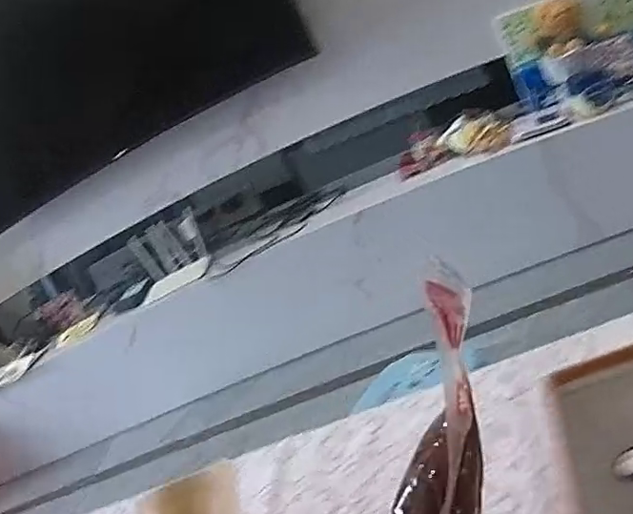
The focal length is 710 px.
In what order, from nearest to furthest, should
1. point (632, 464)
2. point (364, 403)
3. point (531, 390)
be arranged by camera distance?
point (632, 464) < point (531, 390) < point (364, 403)

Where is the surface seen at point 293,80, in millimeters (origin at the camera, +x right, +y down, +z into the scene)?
(-72, -477, 1896)

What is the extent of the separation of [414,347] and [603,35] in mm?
952

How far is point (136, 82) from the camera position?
185.4cm

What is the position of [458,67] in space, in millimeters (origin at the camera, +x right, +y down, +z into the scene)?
(359, -515, 1844)

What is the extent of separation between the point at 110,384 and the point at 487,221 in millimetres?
1131

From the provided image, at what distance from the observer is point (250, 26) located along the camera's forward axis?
1773 mm

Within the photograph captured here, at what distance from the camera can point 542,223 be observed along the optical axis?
1.683 m

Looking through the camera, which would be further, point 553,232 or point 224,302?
point 224,302

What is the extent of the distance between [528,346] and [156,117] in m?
1.135

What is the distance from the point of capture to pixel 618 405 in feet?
1.051

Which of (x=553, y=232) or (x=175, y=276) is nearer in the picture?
(x=553, y=232)

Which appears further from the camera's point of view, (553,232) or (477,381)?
(553,232)

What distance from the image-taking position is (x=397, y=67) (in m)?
1.860

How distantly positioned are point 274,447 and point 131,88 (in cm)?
145.6

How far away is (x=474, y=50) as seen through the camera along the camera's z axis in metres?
1.823

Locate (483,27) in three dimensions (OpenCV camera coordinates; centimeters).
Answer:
(41.8, -62.1, 179.8)

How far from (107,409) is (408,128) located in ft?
3.826

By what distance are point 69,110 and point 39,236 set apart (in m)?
0.445

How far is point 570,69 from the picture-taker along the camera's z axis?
167.0 centimetres

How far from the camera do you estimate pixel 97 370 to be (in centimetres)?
196.3

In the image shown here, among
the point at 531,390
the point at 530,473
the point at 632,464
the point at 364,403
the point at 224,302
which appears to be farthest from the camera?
the point at 224,302

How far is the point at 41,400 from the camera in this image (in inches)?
79.67
